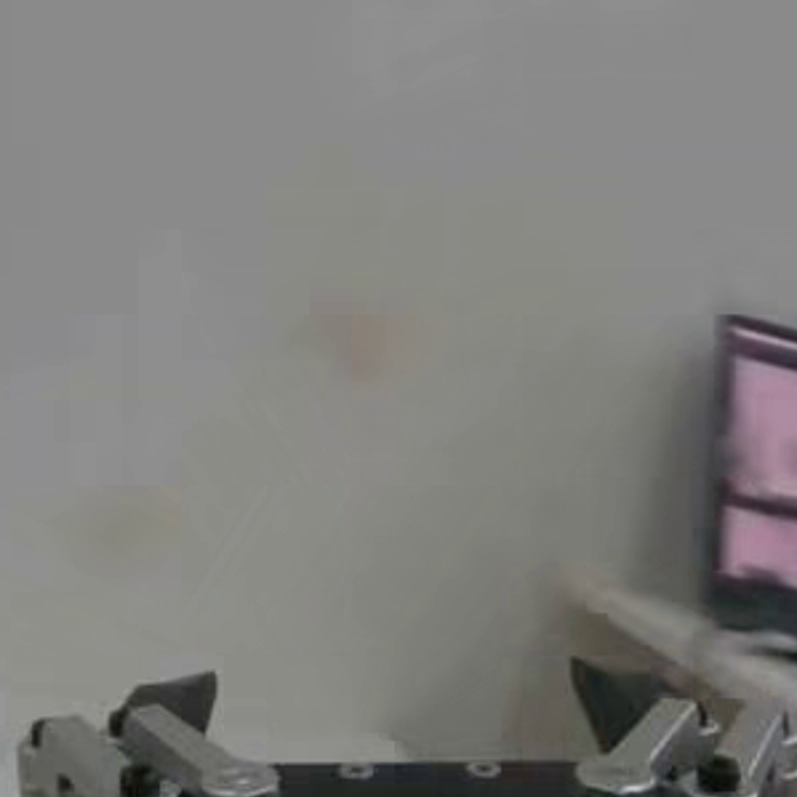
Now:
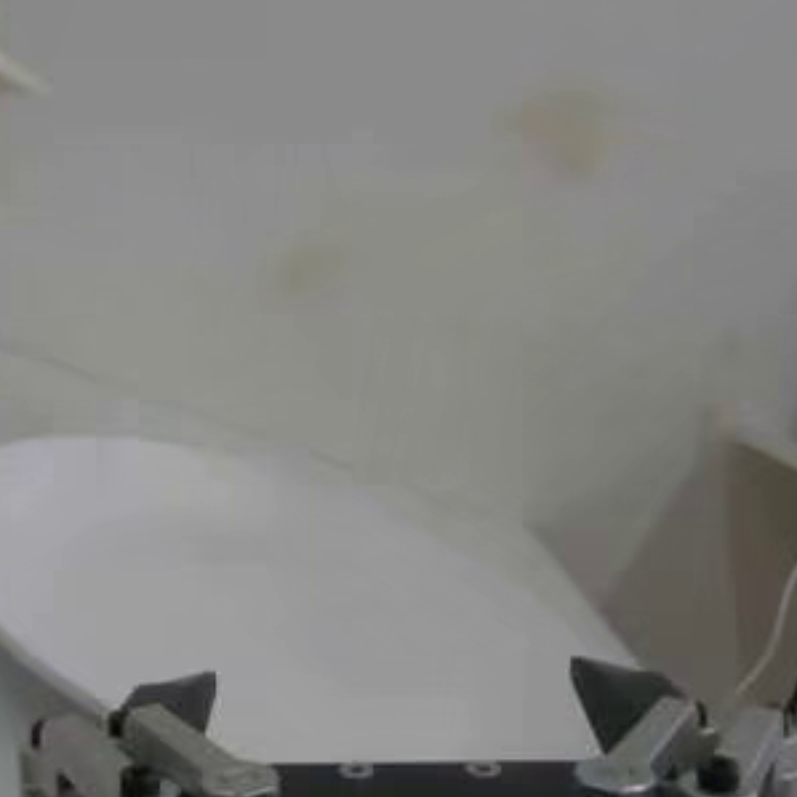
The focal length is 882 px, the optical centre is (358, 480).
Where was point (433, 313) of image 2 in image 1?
[243, 532]
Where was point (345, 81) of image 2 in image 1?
[108, 326]
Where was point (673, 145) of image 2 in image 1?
[449, 329]
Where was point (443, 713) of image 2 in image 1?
out of view
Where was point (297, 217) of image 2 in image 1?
[83, 465]
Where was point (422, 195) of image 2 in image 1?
[209, 421]
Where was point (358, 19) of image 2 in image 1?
[111, 266]
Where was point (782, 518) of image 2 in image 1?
[640, 661]
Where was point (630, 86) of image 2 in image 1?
[395, 283]
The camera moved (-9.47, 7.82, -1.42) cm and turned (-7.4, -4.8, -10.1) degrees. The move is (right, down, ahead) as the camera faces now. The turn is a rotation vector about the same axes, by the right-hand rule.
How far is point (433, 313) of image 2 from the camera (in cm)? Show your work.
Same point in image 1: (243, 532)
Lens distortion: small
Without the rotation = (243, 532) rotated by (7.4, 4.8, 10.1) degrees = (320, 404)
Disparity in x = 320 − 433 = -113 px
Pixels from centre = 320 − 358 = -38 px
Depth = (focal length × move right − pixels from centre × move ahead) ÷ disparity = (882 × (-9.47) − (-38) × (-1.42)) ÷ (-113) = (-8352.54 − 53.96) ÷ (-113) = -8406.5 ÷ (-113) = 74.4 cm
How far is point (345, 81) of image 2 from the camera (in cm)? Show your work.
Same point in image 1: (108, 326)
Lens distortion: small
Without the rotation = (108, 326) rotated by (7.4, 4.8, 10.1) degrees = (220, 174)
Disparity in x = 220 − 345 = -125 px
Pixels from centre = 220 − 358 = -138 px
Depth = (focal length × move right − pixels from centre × move ahead) ÷ disparity = (882 × (-9.47) − (-138) × (-1.42)) ÷ (-125) = (-8352.54 − 195.96) ÷ (-125) = -8548.5 ÷ (-125) = 68.4 cm
